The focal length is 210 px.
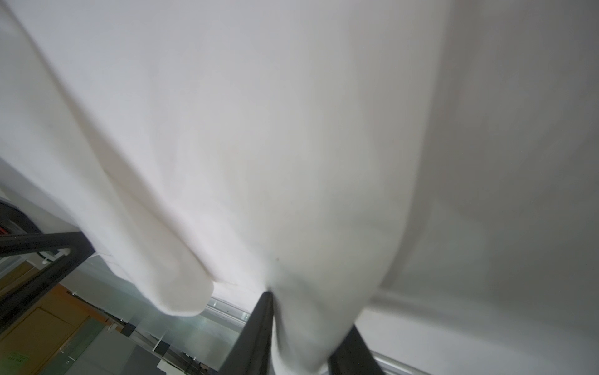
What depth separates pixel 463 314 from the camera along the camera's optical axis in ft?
0.266

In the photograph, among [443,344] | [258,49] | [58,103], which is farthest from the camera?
[443,344]

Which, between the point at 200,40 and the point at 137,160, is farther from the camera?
the point at 137,160

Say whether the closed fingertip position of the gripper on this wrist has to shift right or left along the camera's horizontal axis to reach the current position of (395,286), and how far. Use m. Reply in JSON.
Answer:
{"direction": "right", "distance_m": 0.038}

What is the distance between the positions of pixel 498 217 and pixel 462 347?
0.256 feet

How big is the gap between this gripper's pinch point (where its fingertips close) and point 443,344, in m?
0.070

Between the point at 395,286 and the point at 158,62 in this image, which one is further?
the point at 395,286

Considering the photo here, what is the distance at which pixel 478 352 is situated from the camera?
3.58 inches

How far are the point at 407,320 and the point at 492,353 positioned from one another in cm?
3.4

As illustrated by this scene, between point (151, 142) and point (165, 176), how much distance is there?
12 millimetres

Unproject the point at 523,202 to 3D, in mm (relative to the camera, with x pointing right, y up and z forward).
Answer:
(50, -4, 46)

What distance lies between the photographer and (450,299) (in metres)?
0.078

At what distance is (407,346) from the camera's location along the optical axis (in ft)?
0.356

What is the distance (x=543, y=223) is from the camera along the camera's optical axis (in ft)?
0.155

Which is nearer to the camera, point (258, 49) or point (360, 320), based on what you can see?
point (258, 49)

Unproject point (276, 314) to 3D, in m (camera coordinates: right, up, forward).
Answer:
(-0.009, -0.054, 0.094)

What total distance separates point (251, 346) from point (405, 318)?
0.070m

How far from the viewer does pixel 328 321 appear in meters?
0.079

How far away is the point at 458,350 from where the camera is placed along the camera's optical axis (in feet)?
0.311

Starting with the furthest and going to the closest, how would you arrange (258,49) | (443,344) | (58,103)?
(443,344) > (58,103) > (258,49)

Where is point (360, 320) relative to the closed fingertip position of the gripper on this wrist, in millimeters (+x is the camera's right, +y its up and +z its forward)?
(33, -16, 15)

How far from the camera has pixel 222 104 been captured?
4.7 cm

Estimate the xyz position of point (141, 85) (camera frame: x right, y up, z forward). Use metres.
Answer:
(-0.040, 0.024, 0.054)

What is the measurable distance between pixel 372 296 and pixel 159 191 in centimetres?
9.3

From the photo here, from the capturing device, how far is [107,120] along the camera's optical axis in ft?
0.215

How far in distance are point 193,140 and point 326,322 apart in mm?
75
